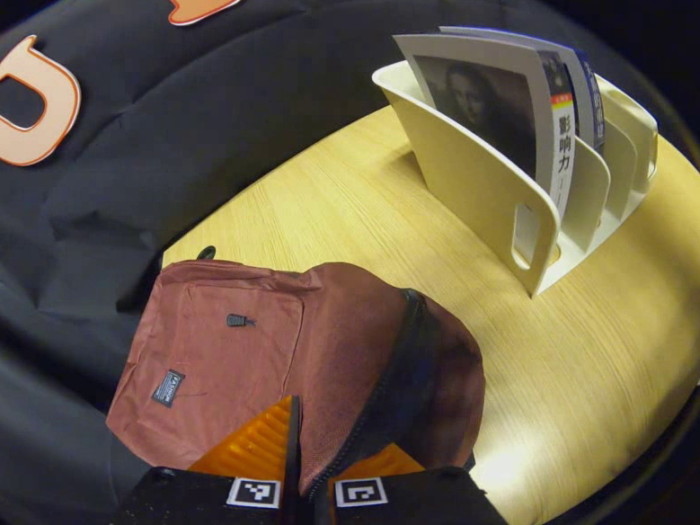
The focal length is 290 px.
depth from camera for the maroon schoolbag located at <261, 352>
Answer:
About 0.270m.
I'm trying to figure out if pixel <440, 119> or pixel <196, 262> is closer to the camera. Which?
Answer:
Pixel <440, 119>.
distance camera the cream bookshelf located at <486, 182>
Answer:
About 0.215m.
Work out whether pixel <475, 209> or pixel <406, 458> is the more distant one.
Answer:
Pixel <475, 209>.
